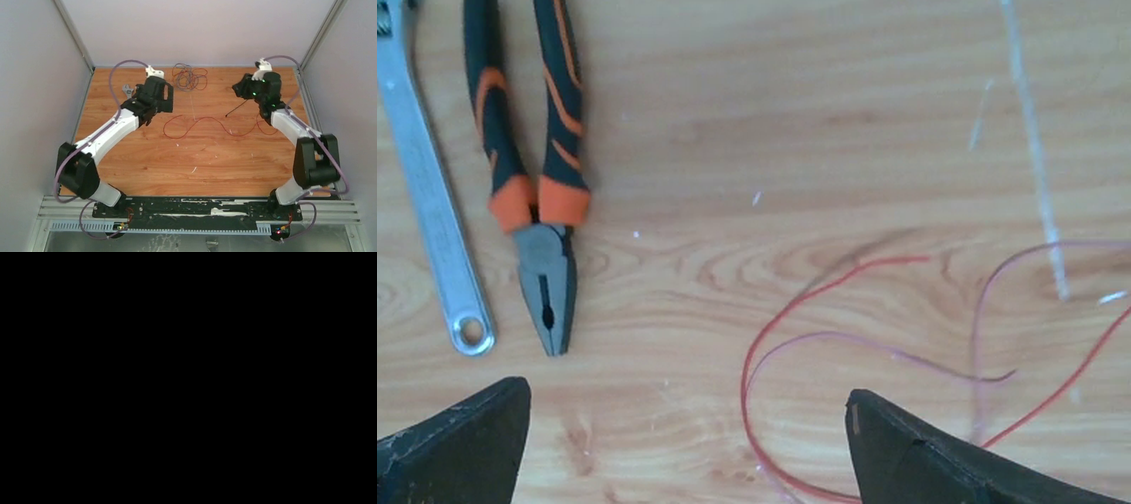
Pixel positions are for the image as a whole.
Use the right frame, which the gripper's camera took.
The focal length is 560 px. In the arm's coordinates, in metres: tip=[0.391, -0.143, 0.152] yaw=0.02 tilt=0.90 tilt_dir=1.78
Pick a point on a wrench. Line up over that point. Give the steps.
Wrench: at (421, 195)
Spot straight below the gripper: (749, 365)
Gap right in the picture ≈ -0.182 m
Gap up in the picture ≈ 0.089 m
Picture right, in the arm's axes = (cos(yaw), sin(yaw)) = (cos(0.02), sin(0.02)) = (1.000, 0.020)
Picture up, in the arm's axes = (-sin(yaw), cos(yaw)) = (-0.020, 1.000)
Move = gap right × picture right + gap up × picture up = -0.182 × (1.000, 0.020) + 0.089 × (-0.020, 1.000) = (-0.184, 0.085) m
Target = tip + move = (0.391, -0.143) + (-0.184, 0.085) = (0.207, -0.058) m
Length of the move = √((-0.184)² + 0.085²) = 0.203 m
Lined up before the move (within 0.02 m)? 0.203 ≥ 0.02, so no
